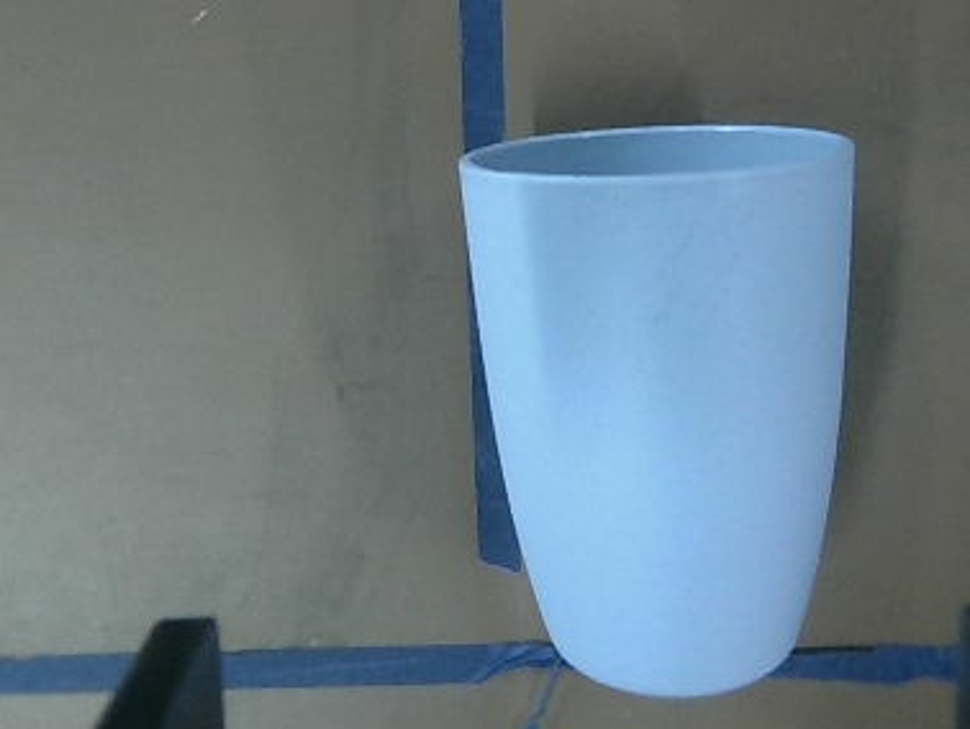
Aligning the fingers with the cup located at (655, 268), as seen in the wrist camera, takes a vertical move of 0.042 metres up.
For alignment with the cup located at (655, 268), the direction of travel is right.
